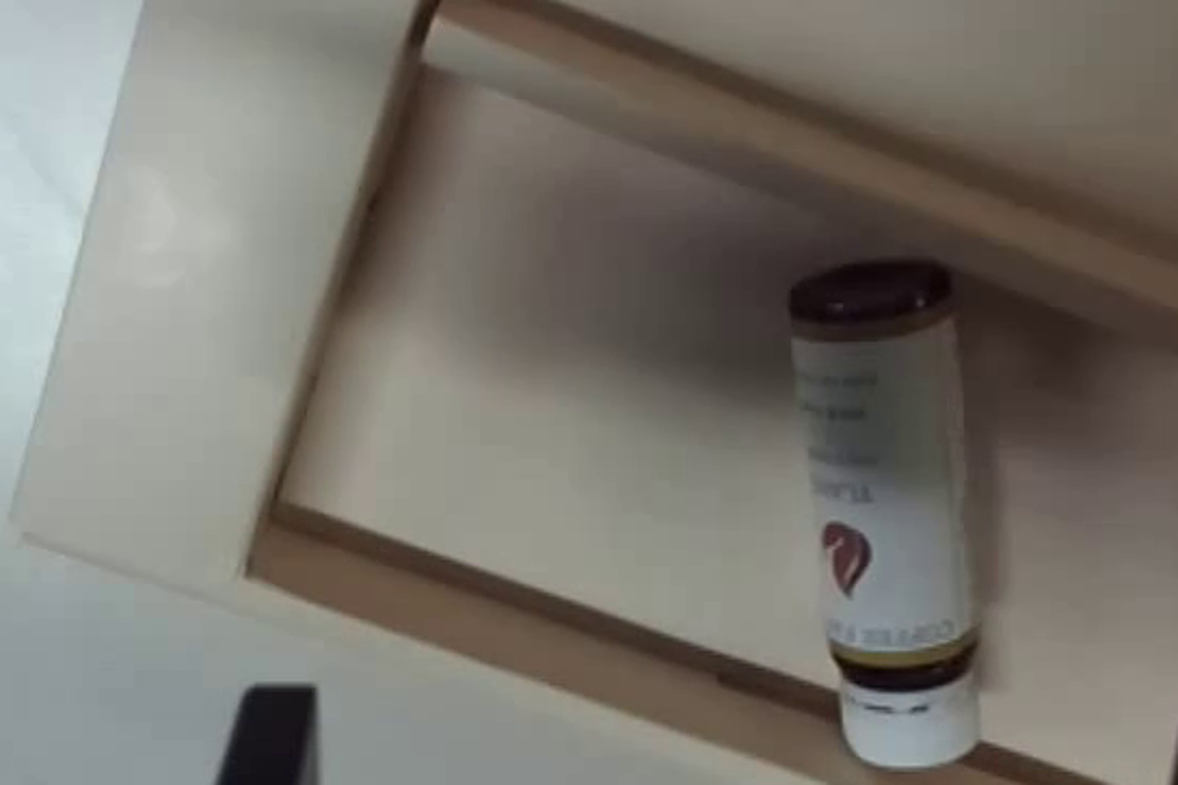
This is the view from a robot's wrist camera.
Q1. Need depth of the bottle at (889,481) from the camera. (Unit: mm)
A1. Measured from the camera, the bottle at (889,481) is 240 mm away.

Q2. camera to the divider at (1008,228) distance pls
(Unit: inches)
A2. From where the picture was taken, the divider at (1008,228) is about 9.1 in away.

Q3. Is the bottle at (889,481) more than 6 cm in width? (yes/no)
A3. no

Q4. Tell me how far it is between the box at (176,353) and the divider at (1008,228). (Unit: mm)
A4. The box at (176,353) and the divider at (1008,228) are 124 mm apart.

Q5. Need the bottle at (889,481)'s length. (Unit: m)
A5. The longest visible dimension of the bottle at (889,481) is 0.082 m.

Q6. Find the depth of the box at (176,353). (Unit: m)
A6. The distance between the lens and the box at (176,353) is 0.235 m.

